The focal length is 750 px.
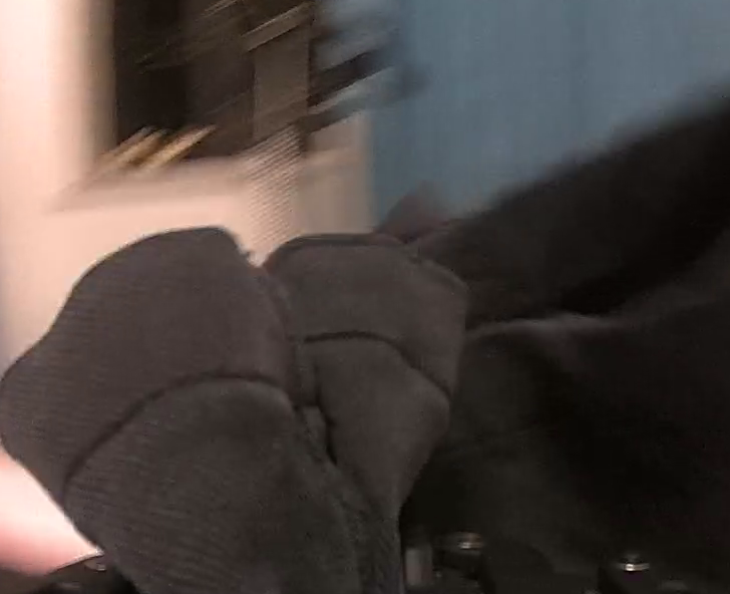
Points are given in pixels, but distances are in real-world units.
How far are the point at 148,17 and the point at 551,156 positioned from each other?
101.8 centimetres

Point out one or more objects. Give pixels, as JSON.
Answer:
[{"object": "dark garment", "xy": [247, 442]}]

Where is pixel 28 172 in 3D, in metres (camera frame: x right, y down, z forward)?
(-0.823, -0.313, 1.694)

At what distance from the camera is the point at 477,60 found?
136.7 cm

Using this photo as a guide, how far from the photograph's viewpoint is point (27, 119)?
1673 mm

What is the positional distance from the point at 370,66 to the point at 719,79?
2.341 ft

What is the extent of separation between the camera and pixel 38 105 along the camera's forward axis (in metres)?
1.661

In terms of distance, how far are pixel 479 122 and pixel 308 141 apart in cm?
36.3

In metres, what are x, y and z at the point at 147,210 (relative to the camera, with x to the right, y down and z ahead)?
(-0.490, -0.199, 1.640)

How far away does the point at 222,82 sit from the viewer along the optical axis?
166.3 centimetres

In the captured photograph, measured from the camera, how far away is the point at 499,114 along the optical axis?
138.2cm

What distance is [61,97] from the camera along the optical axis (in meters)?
1.642

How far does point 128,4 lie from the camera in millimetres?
1696

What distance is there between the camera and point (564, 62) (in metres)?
1.341

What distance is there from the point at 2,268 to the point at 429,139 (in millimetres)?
1116
